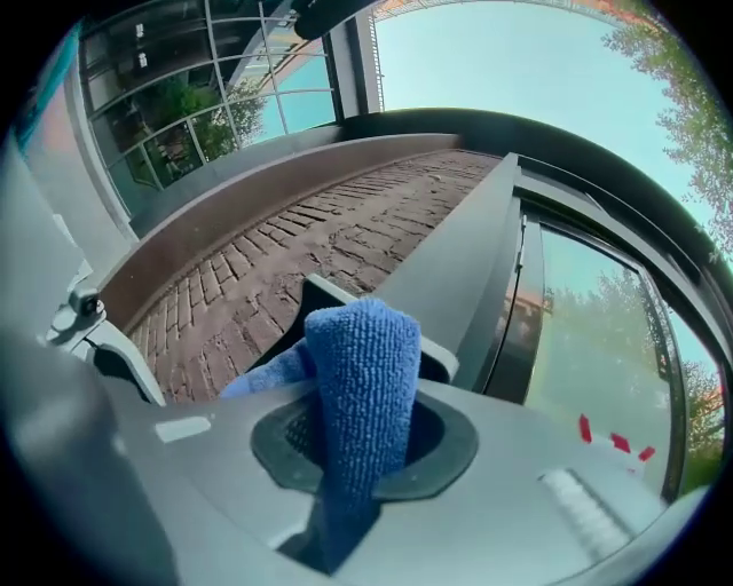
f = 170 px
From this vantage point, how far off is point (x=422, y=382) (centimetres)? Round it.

8

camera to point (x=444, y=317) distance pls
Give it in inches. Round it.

7

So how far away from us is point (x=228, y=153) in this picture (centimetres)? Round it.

223

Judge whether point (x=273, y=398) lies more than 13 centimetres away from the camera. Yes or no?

no

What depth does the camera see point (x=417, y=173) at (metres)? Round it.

1.03

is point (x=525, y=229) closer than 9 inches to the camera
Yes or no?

no

